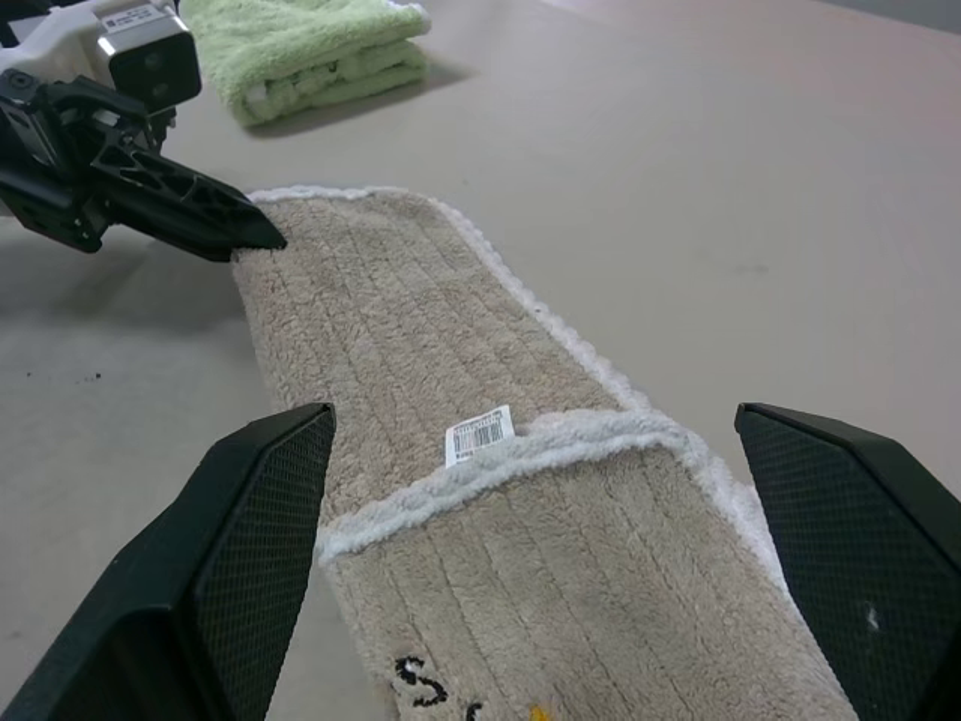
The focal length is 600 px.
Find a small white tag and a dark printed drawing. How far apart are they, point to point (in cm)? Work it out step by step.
Small white tag: at (481, 434), depth ≈ 18.3 cm
Dark printed drawing: at (428, 685), depth ≈ 13.9 cm
Difference in the image plane ≈ 5.5 cm
Depth difference = 18.3 - 13.9 = 4.4 cm
Straight-line distance = sqrt(difference in the image plane^2 + depth difference^2) = sqrt(5.5^2 + 4.4^2) = 7.0 cm
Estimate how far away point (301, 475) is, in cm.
8.6
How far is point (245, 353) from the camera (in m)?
0.228
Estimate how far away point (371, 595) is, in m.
0.155
